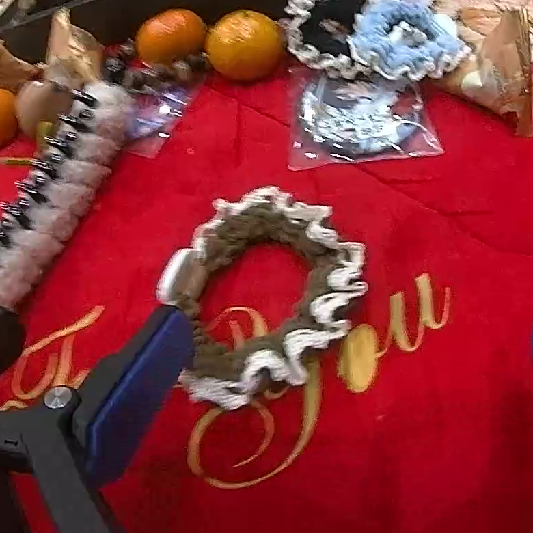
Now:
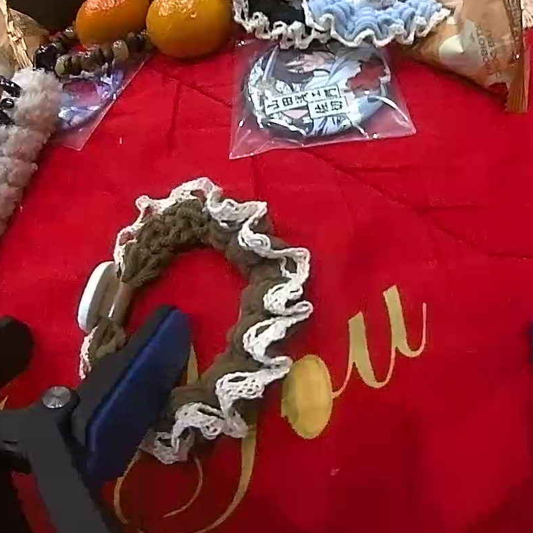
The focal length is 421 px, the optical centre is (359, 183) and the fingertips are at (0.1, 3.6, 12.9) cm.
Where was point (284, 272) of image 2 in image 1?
[340, 260]
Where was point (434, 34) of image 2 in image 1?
[458, 69]
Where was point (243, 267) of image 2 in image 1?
[309, 255]
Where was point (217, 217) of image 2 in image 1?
[290, 216]
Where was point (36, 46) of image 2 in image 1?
[99, 61]
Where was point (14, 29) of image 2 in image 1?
[76, 44]
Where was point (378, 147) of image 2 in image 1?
[413, 163]
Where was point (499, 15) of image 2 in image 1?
[512, 55]
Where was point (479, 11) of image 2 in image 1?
[496, 50]
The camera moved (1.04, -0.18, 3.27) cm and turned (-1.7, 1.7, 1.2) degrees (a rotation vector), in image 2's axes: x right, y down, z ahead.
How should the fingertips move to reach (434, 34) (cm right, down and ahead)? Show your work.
In image 1: (458, 69)
Lens distortion: too large to triangulate
Depth by eye ≈ 16.1 cm
Right of the camera ≈ 3.0 cm
Down from the camera ≈ -6.0 cm
From the fingertips = (right, down, depth) − fingertips = (3.0, -6.0, 16.1) − (0.1, 3.6, 12.9) = (2.9, -9.6, 3.2) cm
Between the fingers? no
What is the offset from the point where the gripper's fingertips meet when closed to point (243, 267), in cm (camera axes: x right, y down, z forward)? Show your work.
In image 1: (309, 255)
Lens distortion: too large to triangulate
Depth by eye ≈ 11.0 cm
Right of the camera ≈ -3.2 cm
Down from the camera ≈ 2.3 cm
From the fingertips = (right, down, depth) − fingertips = (-3.2, 2.3, 11.0) − (0.1, 3.6, 12.9) = (-3.3, -1.3, -1.9) cm
Between the fingers? maybe
